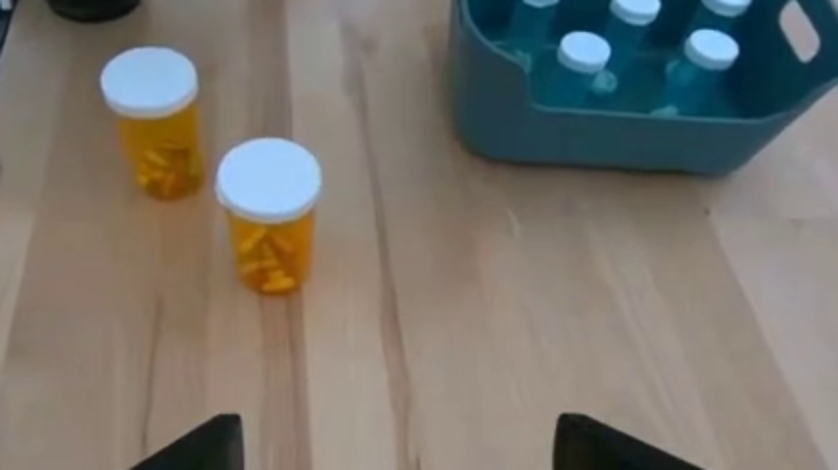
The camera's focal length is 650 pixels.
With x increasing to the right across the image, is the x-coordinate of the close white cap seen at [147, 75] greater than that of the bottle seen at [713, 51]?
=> no
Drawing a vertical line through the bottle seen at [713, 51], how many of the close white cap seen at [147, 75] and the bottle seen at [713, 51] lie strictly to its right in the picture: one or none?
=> none
